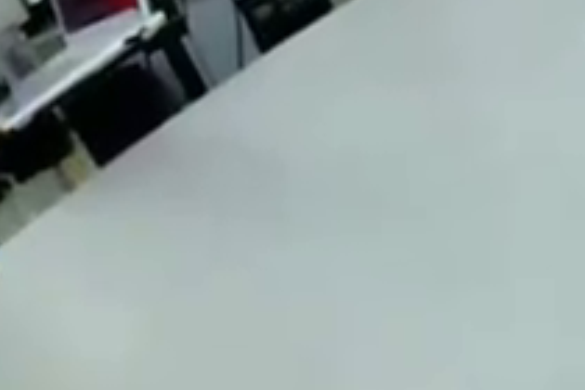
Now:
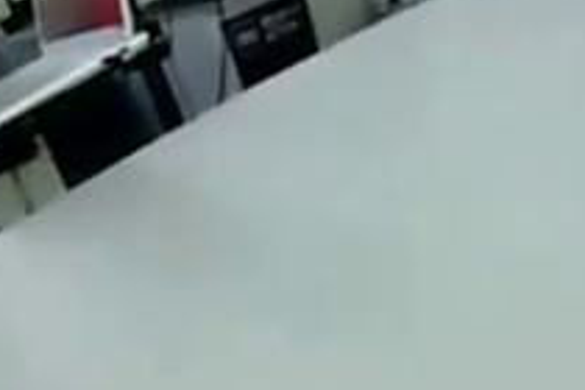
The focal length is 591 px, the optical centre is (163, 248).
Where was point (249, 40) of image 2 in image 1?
[265, 13]
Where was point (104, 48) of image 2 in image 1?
[124, 30]
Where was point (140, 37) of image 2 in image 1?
[157, 16]
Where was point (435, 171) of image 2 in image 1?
[439, 106]
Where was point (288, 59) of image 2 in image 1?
[300, 23]
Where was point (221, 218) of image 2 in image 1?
[247, 172]
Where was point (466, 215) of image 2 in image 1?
[468, 140]
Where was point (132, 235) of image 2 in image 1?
[167, 197]
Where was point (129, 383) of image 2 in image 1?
[175, 319]
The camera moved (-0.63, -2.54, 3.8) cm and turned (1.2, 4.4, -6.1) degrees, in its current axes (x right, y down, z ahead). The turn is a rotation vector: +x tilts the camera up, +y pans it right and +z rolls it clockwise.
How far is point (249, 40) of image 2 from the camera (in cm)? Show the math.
Same point in image 1: (265, 13)
Lens distortion: too large to triangulate
Estimated depth ≈ 214.5 cm
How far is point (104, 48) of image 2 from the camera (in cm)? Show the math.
Same point in image 1: (124, 30)
Lens distortion: too large to triangulate
Estimated depth ≈ 72.9 cm
